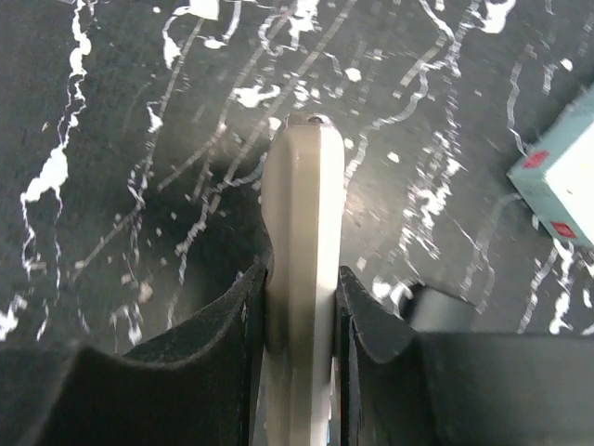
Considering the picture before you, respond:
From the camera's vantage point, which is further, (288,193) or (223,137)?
(223,137)

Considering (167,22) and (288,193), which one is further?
(167,22)

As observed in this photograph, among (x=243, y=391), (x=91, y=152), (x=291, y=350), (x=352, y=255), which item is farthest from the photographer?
(x=352, y=255)

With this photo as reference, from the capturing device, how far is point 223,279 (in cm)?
20.9

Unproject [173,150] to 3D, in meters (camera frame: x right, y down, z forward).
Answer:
(-0.059, -0.035, 0.198)

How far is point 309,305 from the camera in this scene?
0.113m

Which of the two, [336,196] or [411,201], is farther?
[411,201]

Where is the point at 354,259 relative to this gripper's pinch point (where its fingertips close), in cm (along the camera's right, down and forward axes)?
(3.0, 0.1, 7.1)

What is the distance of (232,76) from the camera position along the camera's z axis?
200mm

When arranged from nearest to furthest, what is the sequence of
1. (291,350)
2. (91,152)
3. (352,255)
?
1. (291,350)
2. (91,152)
3. (352,255)

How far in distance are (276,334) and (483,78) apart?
0.629ft

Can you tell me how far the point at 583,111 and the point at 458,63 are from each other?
0.256 feet

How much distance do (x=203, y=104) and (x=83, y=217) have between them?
0.256 ft

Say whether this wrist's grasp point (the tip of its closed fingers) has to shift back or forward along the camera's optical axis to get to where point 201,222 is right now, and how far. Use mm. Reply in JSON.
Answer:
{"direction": "forward", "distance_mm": 55}

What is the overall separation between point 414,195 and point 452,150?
3.4 centimetres

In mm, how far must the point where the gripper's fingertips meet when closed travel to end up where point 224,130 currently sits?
91

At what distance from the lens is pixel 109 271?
19.9cm

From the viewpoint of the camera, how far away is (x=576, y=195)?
0.674ft

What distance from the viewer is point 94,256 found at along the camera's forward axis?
19.7 centimetres

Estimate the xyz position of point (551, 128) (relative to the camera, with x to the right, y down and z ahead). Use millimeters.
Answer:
(153, -57, 232)

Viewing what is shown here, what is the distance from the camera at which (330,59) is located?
0.681 feet

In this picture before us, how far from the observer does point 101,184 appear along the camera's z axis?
0.194 metres

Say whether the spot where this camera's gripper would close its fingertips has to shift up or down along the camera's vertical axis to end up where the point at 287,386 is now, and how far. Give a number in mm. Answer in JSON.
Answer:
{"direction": "down", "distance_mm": 29}

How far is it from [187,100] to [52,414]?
0.183 m

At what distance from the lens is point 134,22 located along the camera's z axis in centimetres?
19.0

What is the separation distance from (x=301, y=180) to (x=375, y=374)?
68mm

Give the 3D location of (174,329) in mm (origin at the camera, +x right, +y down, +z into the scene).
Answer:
(-26, 23, 88)
